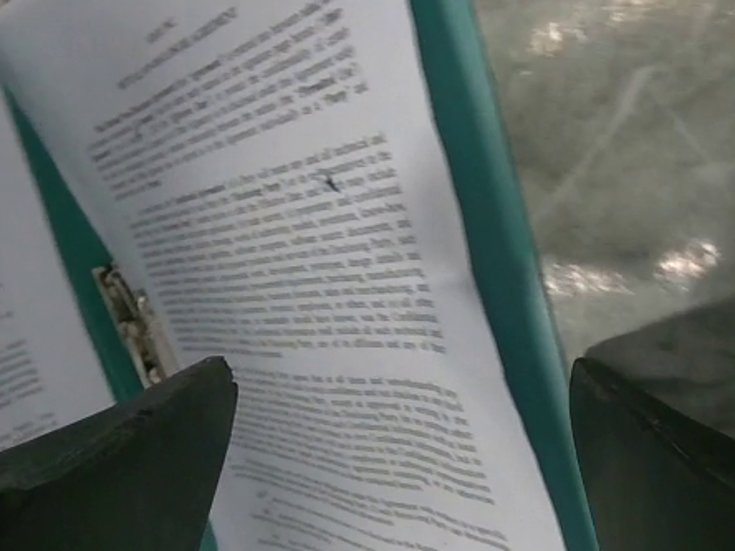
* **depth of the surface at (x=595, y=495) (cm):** 12.5
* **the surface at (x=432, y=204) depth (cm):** 15.9
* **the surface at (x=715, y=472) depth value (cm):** 7.8
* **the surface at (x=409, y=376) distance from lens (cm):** 18.9
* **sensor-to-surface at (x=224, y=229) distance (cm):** 22.9
